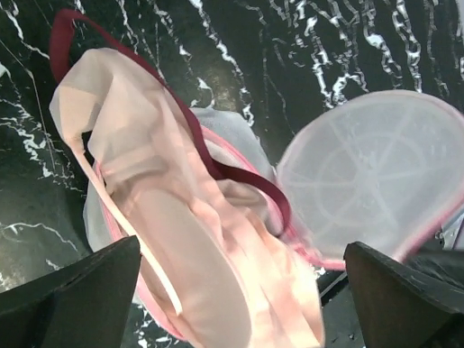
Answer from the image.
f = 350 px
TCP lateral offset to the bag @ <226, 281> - 0.012 meters left
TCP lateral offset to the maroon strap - 0.147 meters left
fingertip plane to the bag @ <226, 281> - 0.021 meters
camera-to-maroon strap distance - 0.274 meters
